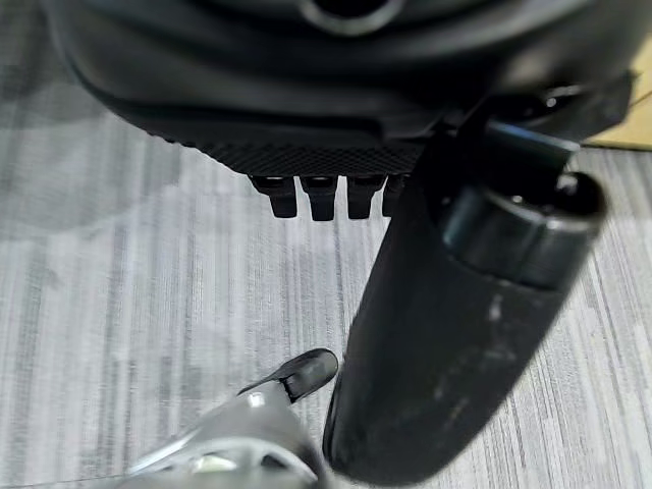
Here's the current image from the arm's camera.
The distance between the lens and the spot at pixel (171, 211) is 61.5 centimetres.
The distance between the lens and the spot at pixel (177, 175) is 63.3 centimetres.
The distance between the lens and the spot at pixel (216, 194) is 63.9 centimetres.
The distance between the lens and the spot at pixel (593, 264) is 79.0 centimetres.
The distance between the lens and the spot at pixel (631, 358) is 74.3 centimetres.
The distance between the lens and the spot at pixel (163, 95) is 5.1 centimetres.
